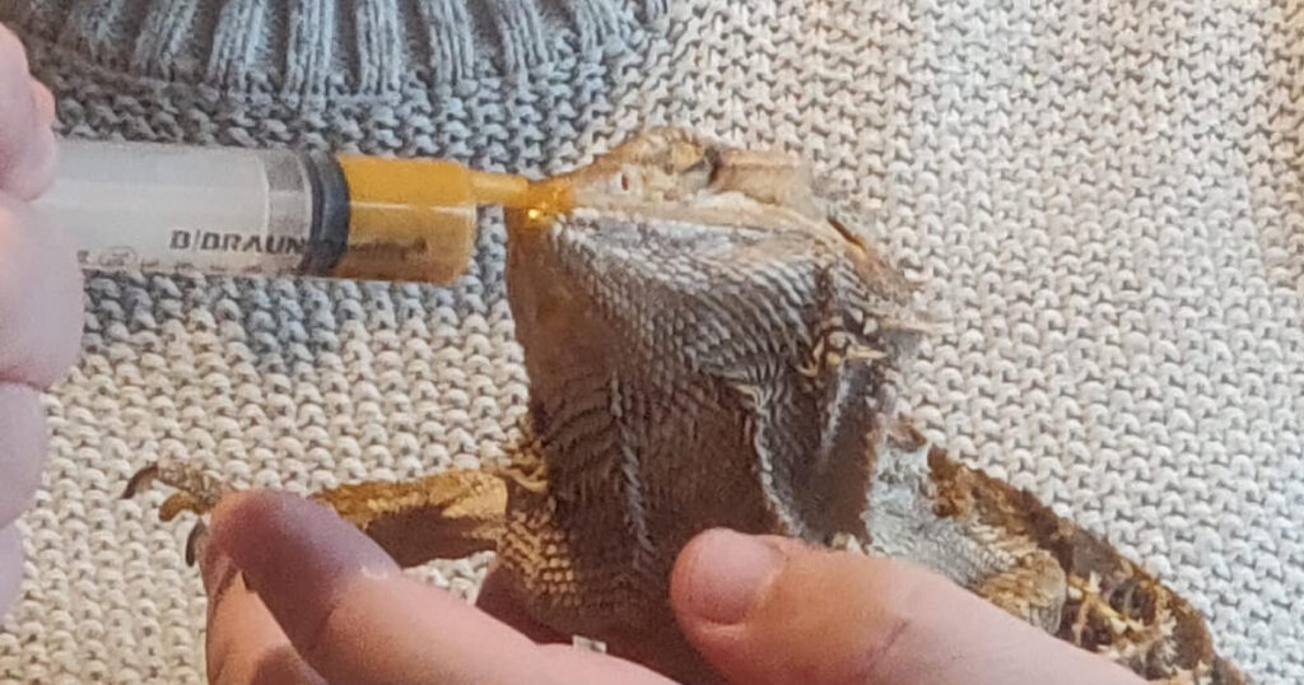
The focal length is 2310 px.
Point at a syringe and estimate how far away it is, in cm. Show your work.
Position in the image: (274, 210)
Endpoints: (36, 203), (563, 206)
Span in pixels = sqrt((563 - 36)**2 + (206 - 203)**2) = 527 px
True span ~ 6.9 cm
Distance from the camera = focal length * true span / span in pixels = 2310 * 6.9 / 527 = 30.2 cm
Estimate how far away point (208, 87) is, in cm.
41.0
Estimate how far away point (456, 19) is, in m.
0.411
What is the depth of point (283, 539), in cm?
29.2
